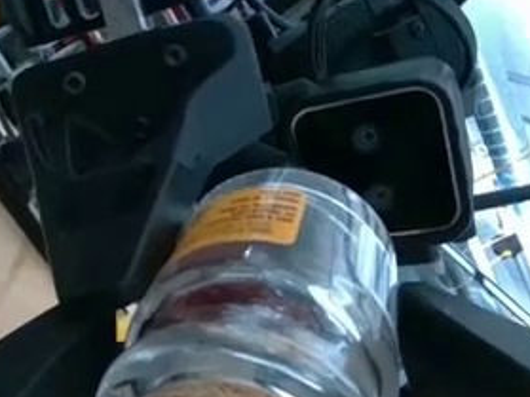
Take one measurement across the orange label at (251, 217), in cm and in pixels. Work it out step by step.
Actual span: about 1.9 cm
Edge pixels: (191, 225), (304, 212)
Span in pixels = sqrt((304 - 191)^2 + (225 - 212)^2) = 114 px
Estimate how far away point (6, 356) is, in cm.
7.6
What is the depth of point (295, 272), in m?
0.08
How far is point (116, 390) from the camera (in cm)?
7.2
